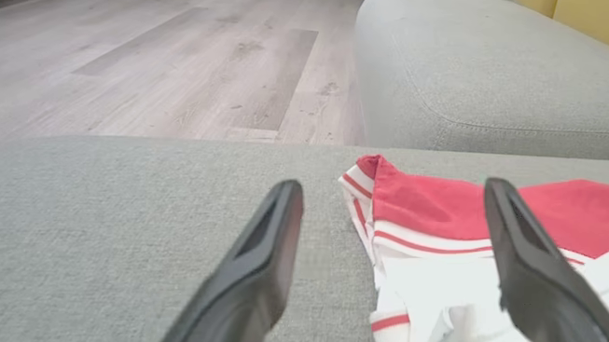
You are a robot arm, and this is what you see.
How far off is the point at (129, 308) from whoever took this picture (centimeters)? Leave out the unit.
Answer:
24
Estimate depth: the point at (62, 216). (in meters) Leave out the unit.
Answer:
0.31
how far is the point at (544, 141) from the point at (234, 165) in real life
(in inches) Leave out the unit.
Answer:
16
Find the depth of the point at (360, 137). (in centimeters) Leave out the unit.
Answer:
125
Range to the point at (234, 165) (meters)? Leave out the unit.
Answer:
0.37
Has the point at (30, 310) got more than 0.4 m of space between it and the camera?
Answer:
no
